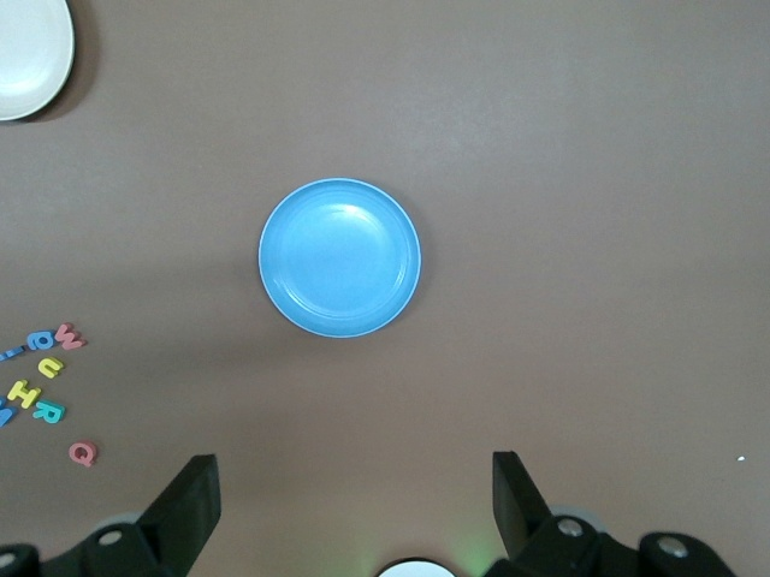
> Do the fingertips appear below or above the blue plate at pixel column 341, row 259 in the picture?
below
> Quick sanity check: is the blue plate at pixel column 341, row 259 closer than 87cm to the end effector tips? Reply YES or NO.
YES
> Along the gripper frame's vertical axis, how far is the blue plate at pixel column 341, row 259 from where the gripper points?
up by 5.0cm
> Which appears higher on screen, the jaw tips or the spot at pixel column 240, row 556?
the jaw tips
